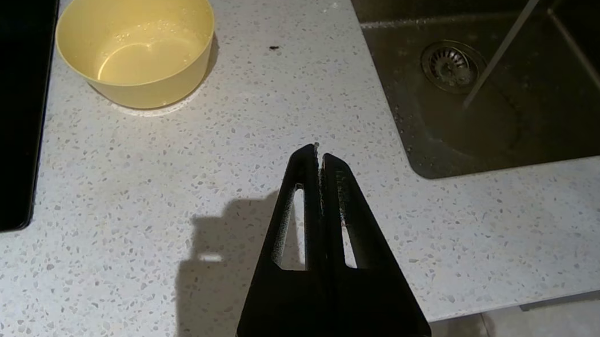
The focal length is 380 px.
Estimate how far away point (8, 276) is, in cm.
25.5
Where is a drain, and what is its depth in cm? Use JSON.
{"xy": [452, 62], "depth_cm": 64.0}
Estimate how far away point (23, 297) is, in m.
0.250
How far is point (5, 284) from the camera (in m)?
0.253
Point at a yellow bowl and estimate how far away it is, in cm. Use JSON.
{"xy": [135, 23], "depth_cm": 34.6}
